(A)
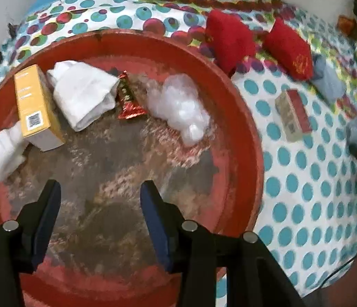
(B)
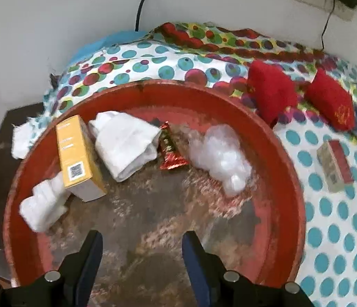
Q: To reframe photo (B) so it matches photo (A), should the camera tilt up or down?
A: Down
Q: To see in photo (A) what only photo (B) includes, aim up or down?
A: Up
